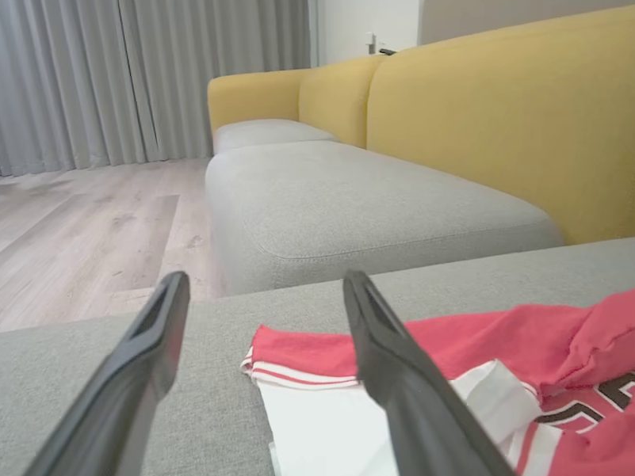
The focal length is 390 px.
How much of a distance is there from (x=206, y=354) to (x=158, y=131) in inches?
131.94

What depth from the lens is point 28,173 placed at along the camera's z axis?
3016mm

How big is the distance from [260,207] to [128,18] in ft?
9.985

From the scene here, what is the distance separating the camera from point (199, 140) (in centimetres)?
333.6

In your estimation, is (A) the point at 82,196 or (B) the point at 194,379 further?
(A) the point at 82,196

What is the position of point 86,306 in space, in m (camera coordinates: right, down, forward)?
(-0.681, 0.201, 1.055)

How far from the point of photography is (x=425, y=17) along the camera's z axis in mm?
1699

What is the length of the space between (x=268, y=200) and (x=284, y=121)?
1735 mm

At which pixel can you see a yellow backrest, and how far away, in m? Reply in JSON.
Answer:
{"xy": [549, 108], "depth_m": 0.778}

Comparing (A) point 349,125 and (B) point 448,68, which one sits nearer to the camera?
(B) point 448,68

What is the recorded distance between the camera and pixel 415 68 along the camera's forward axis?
1253 mm

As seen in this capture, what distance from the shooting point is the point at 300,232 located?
2.050 feet

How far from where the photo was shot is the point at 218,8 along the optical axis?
3056 mm

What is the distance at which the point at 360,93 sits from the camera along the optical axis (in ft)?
5.377

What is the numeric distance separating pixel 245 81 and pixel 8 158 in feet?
7.155

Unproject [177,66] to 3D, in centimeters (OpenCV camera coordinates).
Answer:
(-115.4, -141.8, 310.6)

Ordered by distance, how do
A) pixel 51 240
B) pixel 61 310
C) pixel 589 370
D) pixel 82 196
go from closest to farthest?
pixel 589 370 < pixel 61 310 < pixel 51 240 < pixel 82 196

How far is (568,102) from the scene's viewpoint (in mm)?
741
